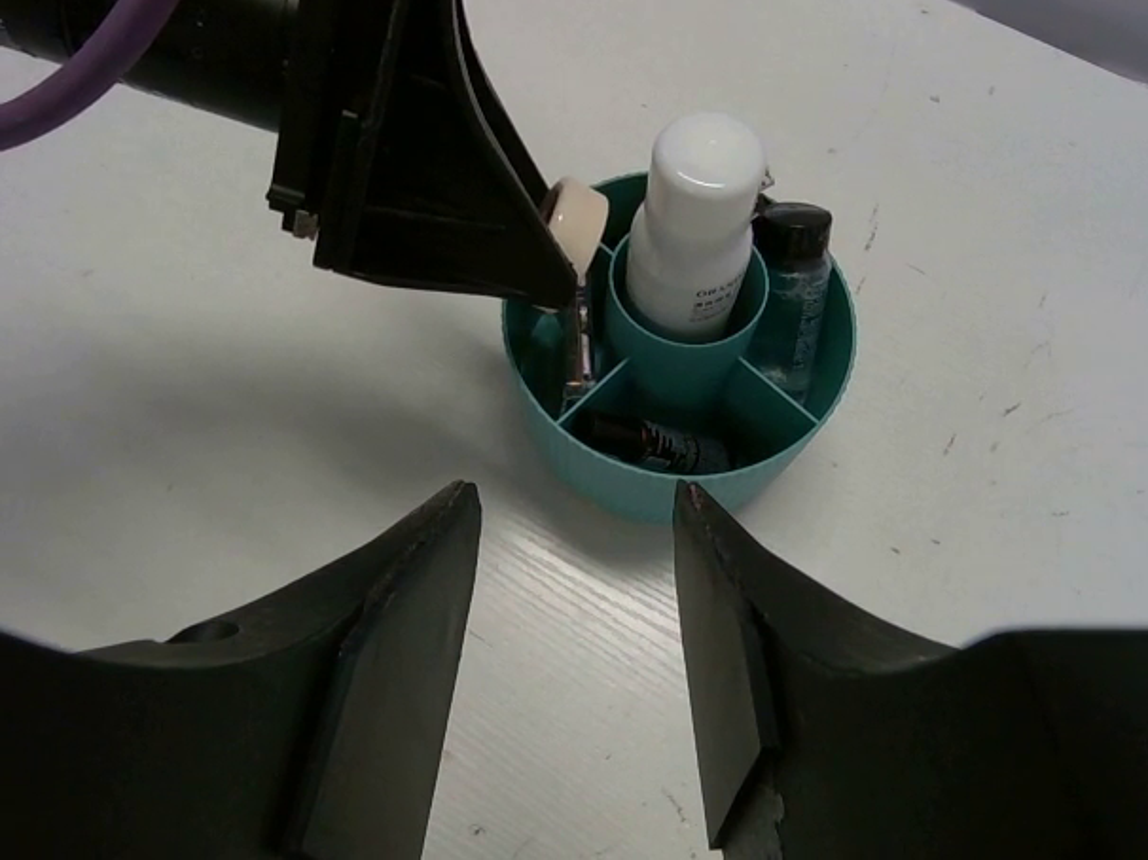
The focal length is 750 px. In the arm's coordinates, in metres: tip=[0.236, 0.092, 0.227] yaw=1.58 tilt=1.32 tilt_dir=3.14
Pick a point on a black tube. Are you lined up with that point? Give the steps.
Black tube: pixel (654, 446)
Going straight down, the gripper lands at: (574, 646)
Offset right in the image ≈ 0.031 m
Offset up in the image ≈ 0.069 m
Image right, in the arm's axes = (cos(yaw), sin(yaw)) = (cos(1.58), sin(1.58)) = (-0.009, 1.000)
Image up, in the arm's axes = (-sin(yaw), cos(yaw)) = (-1.000, -0.009)
Move = offset right × image right + offset up × image up = 0.031 × (-0.009, 1.000) + 0.069 × (-1.000, -0.009) = (-0.069, 0.030) m
Target = tip + move = (0.236, 0.092) + (-0.069, 0.030) = (0.167, 0.122) m
Length of the move = √((-0.069)² + 0.030²) = 0.075 m
Lined up (within 0.02 m)? 0.075 ≥ 0.02, so no
